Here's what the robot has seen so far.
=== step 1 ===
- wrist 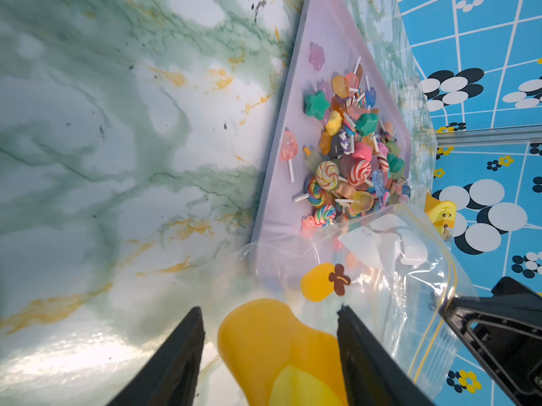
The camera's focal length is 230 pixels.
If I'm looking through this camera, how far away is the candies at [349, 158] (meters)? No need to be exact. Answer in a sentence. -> It's 0.24 metres away.
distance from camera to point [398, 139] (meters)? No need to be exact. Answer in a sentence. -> The depth is 0.43 metres.
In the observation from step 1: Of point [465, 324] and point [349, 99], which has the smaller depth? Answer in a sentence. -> Point [465, 324] is closer.
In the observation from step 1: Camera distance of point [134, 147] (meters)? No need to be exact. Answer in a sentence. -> It's about 0.12 metres away.
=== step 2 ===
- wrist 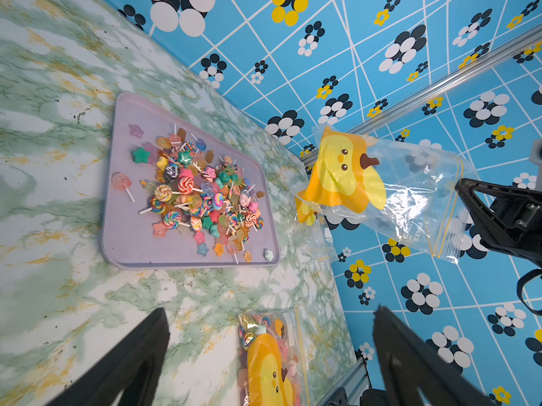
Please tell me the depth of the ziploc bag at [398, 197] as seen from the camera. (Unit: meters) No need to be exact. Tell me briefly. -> About 0.29 metres from the camera.
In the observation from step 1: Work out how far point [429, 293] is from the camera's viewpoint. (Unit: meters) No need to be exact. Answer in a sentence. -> I'd estimate 0.17 metres.
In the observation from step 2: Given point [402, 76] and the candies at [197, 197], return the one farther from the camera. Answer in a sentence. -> Point [402, 76] is farther.
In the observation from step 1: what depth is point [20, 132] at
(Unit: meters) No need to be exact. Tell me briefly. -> Roughly 0.09 metres from the viewpoint.
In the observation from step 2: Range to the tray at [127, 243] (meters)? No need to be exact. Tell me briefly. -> 0.30 metres, roughly.
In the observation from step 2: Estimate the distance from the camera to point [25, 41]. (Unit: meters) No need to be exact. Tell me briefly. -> Somewhere near 0.27 metres.
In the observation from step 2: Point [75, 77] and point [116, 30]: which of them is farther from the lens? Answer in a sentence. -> Point [116, 30] is further.
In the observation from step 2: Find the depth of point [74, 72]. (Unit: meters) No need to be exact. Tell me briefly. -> Looks like 0.31 metres.
